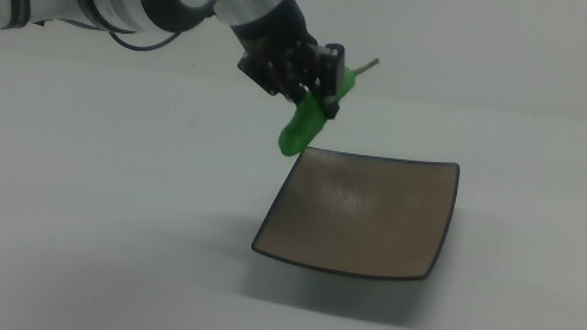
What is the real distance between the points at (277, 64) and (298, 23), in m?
0.07
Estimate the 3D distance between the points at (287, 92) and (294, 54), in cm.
7.1
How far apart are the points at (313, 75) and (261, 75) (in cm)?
6.9
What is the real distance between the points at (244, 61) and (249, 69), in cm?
1.1
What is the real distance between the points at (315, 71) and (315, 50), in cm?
4.1
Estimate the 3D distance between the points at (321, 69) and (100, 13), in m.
0.27
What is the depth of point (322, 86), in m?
0.96
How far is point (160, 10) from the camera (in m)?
0.77
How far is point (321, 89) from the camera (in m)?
0.96
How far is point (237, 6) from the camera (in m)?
0.86
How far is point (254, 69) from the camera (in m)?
0.99
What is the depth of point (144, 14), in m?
0.77
